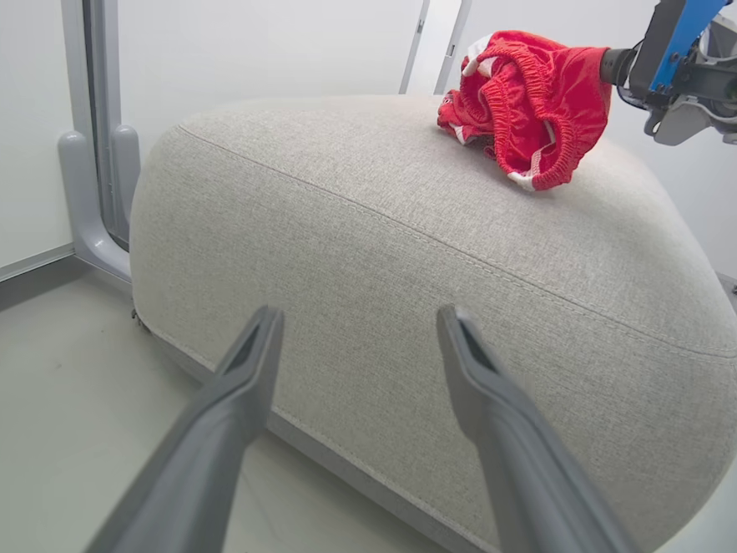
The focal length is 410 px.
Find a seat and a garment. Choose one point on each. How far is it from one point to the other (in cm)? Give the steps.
Seat: pixel (320, 210), depth ≈ 30.6 cm
Garment: pixel (528, 101), depth ≈ 32.2 cm
Difference in the image plane ≈ 18.8 cm
Depth difference = 32.2 − 30.6 = 1.6 cm
Total distance = √(difference in the image plane² + depth difference²) = √(18.8² + 1.6²) = 18.9 cm
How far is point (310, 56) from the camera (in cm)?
90.4
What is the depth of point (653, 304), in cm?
25.8
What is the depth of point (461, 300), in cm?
27.1
